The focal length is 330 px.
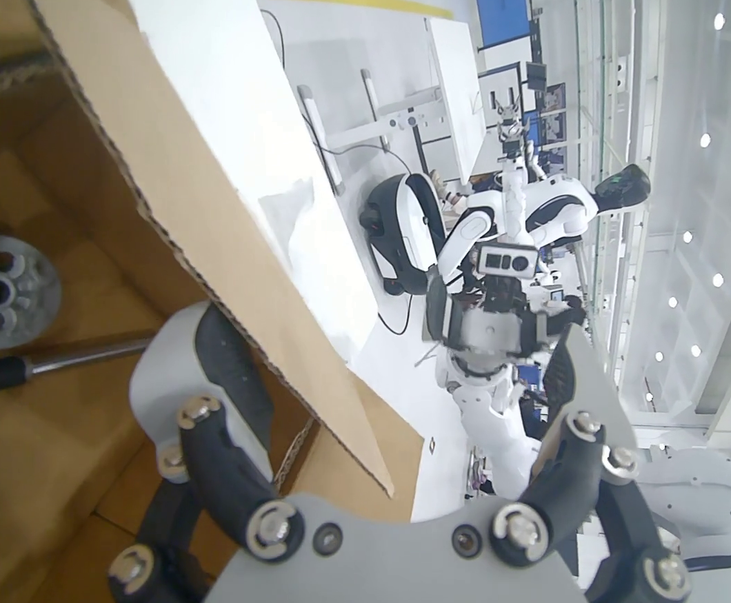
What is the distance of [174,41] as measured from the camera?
31.8 centimetres

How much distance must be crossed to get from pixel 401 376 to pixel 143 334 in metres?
2.23

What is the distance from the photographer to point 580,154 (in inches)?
225.86

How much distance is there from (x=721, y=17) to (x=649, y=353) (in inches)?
239.41

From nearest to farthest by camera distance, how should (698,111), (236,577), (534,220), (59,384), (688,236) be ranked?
(236,577) < (59,384) < (534,220) < (698,111) < (688,236)

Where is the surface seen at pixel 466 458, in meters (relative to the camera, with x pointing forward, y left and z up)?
(3.758, -1.193, -1.867)

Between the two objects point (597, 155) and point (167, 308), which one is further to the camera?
point (597, 155)

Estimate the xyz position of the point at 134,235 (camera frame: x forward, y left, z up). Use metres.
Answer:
(0.228, 0.153, 0.044)

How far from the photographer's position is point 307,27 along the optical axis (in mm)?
1539

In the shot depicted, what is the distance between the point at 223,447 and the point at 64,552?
10.52 inches

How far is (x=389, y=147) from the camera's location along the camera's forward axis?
226.4 centimetres

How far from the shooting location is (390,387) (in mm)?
2253

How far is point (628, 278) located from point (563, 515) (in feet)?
25.00

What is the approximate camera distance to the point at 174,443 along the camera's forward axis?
3.33 inches

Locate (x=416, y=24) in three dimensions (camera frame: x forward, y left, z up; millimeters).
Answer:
(2808, -430, 2436)

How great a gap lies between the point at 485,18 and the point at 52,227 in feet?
21.65

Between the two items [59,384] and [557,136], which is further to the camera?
[557,136]

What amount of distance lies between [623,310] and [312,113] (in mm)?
7178

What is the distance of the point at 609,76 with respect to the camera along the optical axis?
16.148 ft

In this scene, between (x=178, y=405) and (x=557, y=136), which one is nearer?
(x=178, y=405)

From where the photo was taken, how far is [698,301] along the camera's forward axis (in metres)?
5.20

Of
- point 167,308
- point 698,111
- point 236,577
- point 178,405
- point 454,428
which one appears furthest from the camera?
point 698,111

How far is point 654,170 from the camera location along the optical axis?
194.22 inches
